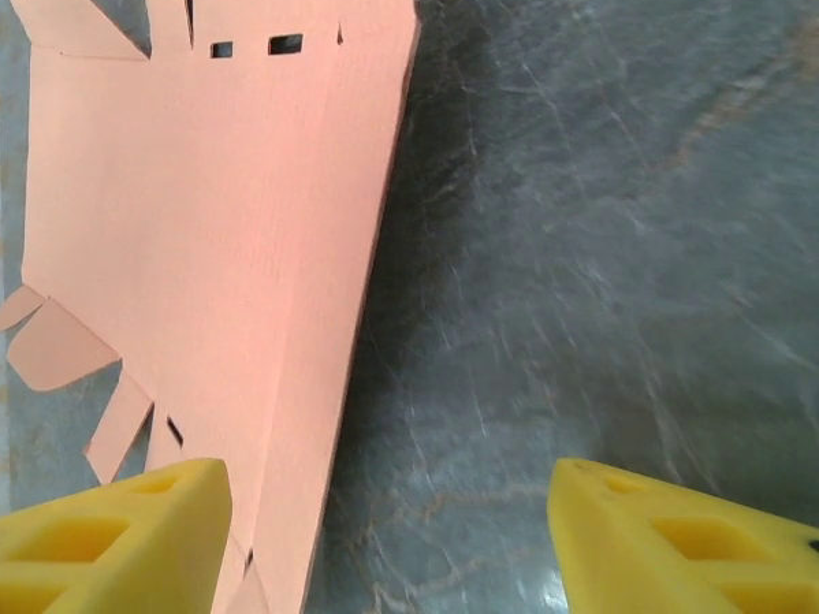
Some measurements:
what's the forward distance to the paper box at (204, 231) from the fingertips along the gripper's axis
Give it in cm. Tell me briefly.
Close to 11.6 cm.

What would it take, sideways and vertically, for the arm to point at the paper box at (204, 231)? Give it in cm. Answer in a sentence.
Translate 6.8 cm left and 0.3 cm up.

